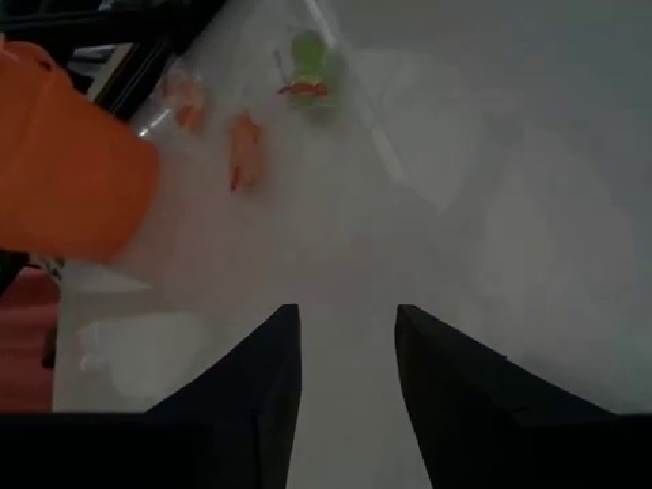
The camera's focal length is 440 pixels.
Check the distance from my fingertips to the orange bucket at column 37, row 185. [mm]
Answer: 248mm.
